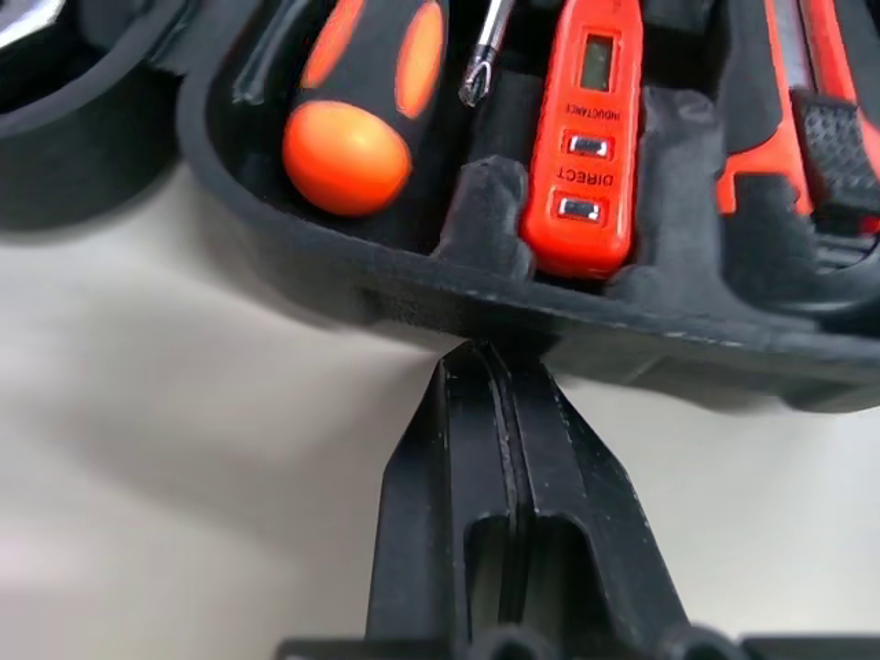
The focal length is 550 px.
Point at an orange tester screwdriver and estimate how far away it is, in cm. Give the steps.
Position in the image: (371, 74)
Edge pixels: (302, 80), (427, 118)
Apparent size = √((427 - 302)² + (118 - 80)²) = 131 px
Real size ≈ 2.3 cm
Depth = focal length · real size / apparent size = 550 · 2.3 / 131 = 9.7 cm
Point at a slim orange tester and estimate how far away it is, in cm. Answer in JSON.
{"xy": [575, 227], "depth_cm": 9.4}
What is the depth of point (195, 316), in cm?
10.1
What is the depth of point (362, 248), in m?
0.078
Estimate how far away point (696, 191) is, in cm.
10.0
